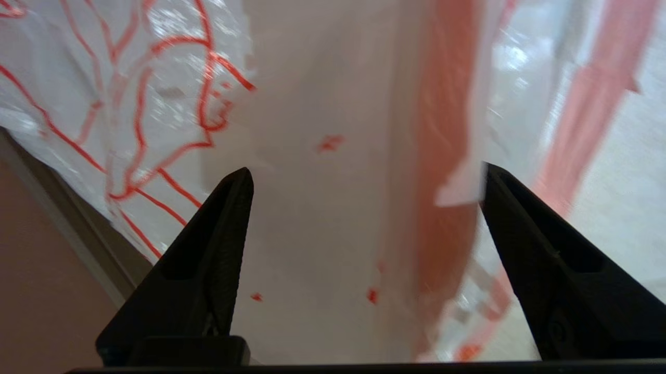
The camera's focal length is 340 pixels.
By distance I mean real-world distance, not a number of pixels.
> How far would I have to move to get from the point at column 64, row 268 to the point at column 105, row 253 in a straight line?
30 mm.
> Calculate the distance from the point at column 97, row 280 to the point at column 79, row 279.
13 mm.
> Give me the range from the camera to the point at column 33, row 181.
249 mm.
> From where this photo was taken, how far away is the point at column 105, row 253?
282 mm.
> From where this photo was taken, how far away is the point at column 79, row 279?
263 mm.
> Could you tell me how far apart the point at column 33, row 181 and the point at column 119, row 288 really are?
105 mm.
